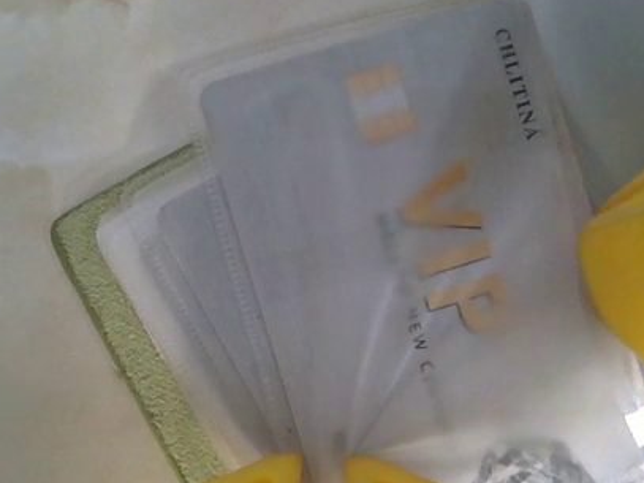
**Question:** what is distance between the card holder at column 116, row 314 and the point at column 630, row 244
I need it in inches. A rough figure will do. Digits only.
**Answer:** 3

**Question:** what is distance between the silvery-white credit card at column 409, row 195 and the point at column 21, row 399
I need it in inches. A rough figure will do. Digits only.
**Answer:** 3

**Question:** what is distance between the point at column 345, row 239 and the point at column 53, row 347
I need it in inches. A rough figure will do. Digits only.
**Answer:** 2

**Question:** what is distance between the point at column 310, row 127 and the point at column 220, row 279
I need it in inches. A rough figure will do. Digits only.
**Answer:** 1

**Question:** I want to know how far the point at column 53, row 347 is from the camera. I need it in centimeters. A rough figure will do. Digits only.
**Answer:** 10

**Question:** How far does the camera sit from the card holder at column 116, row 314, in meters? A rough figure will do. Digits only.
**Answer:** 0.11

